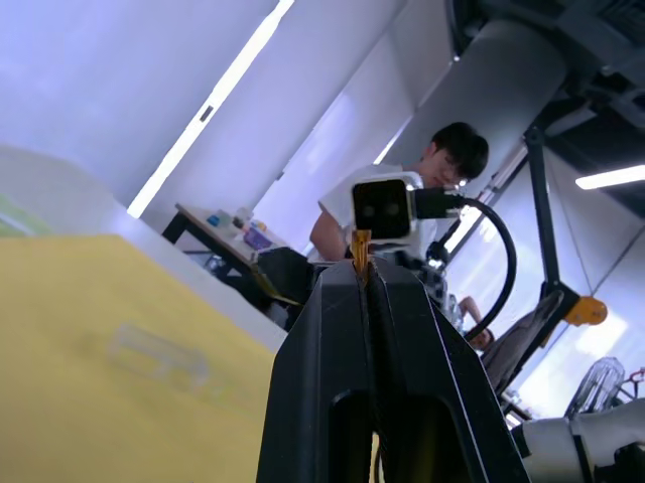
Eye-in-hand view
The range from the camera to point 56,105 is 85 cm.
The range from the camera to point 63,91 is 85 cm.
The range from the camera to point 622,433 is 33 cm.
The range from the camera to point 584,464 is 34 cm.
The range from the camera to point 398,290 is 8 cm.
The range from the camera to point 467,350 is 7 cm.
